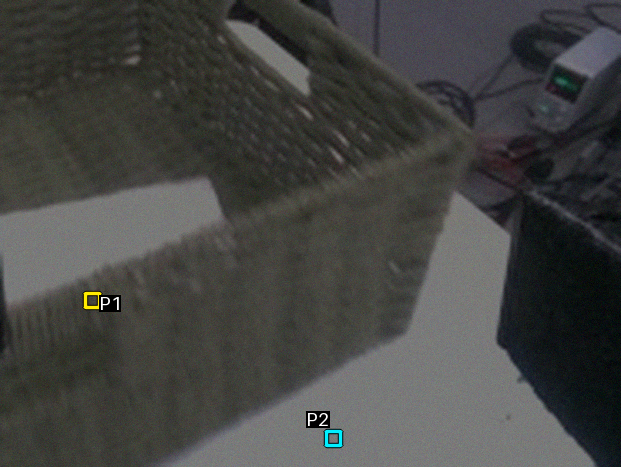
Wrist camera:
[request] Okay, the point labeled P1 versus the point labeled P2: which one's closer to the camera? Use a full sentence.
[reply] The nearer to the camera, of the point labeled P1 and the point labeled P2, is the point labeled P1.
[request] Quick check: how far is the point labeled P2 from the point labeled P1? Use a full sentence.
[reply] The point labeled P2 and the point labeled P1 sit about 0.149 metres from each other.
